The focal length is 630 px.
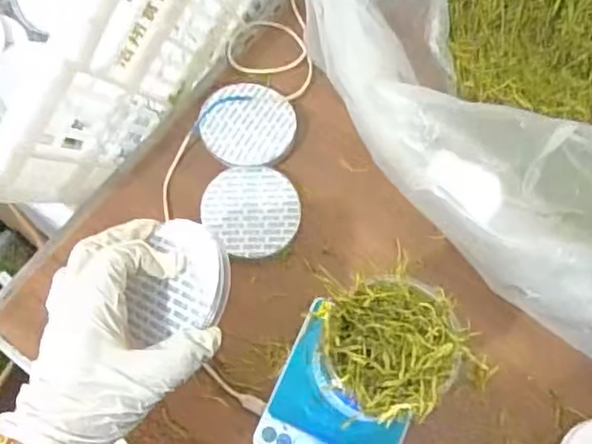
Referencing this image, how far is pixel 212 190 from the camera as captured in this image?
0.54 metres

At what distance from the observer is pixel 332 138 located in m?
0.57

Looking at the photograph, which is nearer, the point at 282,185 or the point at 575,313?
the point at 575,313

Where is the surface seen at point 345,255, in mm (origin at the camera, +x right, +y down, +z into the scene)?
(42, 29, 538)

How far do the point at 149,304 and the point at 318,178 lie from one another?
22.1 centimetres

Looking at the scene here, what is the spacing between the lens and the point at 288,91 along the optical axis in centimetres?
58.5

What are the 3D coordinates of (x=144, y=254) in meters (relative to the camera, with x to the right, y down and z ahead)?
(-0.089, 0.019, 0.372)

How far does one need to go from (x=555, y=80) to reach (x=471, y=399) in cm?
30.5

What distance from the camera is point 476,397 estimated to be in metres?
0.50

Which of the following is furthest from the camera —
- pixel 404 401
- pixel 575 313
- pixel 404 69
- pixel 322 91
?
pixel 322 91

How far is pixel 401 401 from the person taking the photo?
35.3cm

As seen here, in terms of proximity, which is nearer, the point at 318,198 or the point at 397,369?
the point at 397,369

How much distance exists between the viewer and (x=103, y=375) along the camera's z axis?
0.33 metres

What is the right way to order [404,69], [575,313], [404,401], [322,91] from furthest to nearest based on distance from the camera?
[322,91], [404,69], [575,313], [404,401]

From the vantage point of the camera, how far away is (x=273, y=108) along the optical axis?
56.5 cm

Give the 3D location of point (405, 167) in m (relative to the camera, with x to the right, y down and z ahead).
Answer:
(0.085, -0.042, 0.493)

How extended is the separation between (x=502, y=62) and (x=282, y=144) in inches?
8.92

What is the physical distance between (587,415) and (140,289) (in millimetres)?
365

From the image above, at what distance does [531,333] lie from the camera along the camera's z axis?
51.2 cm

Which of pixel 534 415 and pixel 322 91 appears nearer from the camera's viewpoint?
pixel 534 415

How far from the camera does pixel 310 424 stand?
47.6 centimetres

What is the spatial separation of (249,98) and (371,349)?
0.28m

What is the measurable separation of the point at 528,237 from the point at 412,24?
23.4 cm
